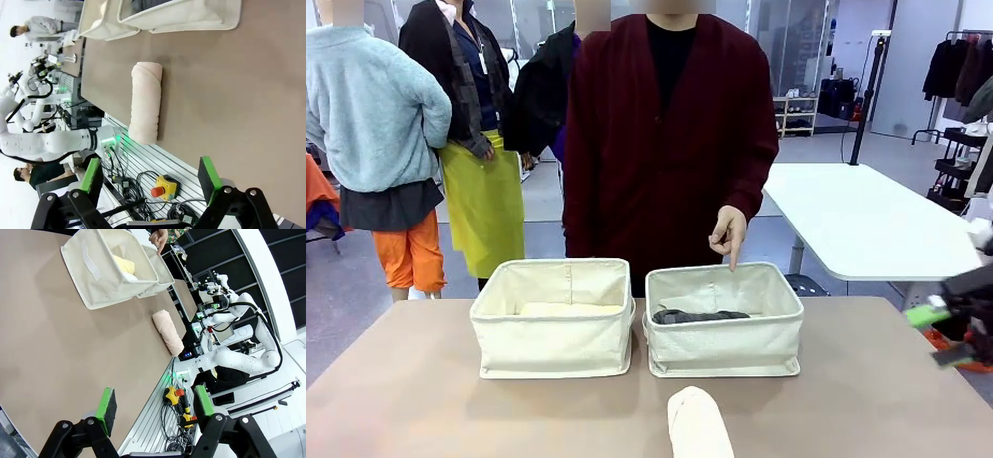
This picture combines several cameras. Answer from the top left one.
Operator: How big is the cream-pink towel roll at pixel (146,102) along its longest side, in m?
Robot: around 0.213m
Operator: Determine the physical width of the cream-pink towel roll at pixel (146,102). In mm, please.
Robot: Approximately 74mm.
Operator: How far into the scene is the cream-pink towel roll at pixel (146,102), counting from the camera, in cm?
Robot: 42.9cm or so.
